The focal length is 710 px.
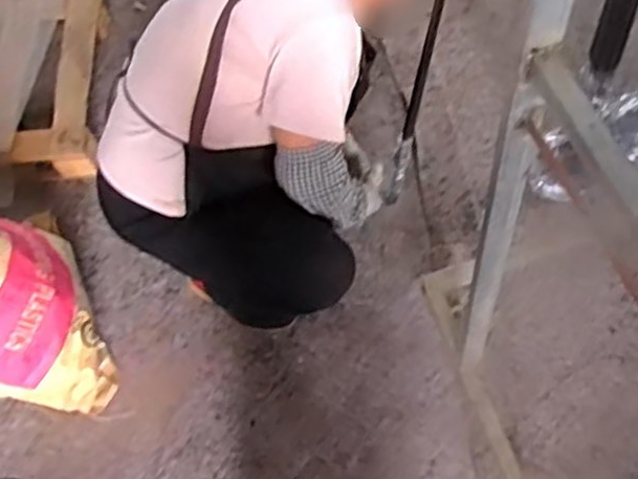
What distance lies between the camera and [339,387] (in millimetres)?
1460

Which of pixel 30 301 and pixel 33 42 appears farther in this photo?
pixel 33 42

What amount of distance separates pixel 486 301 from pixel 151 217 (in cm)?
60.3

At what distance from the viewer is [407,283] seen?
1.56 metres

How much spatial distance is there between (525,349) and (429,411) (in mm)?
250

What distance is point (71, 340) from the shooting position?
140.6cm

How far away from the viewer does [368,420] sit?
1436 mm

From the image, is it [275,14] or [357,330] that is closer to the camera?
[275,14]

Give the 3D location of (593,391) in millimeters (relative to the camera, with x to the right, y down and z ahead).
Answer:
(579, 320, 1467)

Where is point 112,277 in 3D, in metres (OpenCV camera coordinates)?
(-0.456, 0.083, 1.617)

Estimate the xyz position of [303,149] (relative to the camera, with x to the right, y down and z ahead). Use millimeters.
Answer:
(-24, -148, 1166)

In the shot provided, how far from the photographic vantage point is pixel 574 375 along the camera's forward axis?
1.47 m

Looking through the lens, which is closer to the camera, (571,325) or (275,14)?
(275,14)

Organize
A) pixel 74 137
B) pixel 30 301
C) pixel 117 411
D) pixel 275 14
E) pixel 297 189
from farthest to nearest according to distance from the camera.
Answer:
pixel 74 137 > pixel 117 411 > pixel 30 301 > pixel 297 189 > pixel 275 14

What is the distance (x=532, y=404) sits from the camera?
1.42m

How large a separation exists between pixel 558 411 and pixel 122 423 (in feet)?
2.89

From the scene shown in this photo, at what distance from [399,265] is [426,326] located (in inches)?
5.90

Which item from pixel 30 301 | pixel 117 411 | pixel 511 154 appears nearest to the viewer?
pixel 511 154

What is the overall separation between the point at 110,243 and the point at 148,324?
0.21m

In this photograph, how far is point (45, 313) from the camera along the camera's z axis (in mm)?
1354

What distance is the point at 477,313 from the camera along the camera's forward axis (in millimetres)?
1113

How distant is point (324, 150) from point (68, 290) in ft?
1.97

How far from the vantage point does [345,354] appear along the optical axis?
149.0 cm
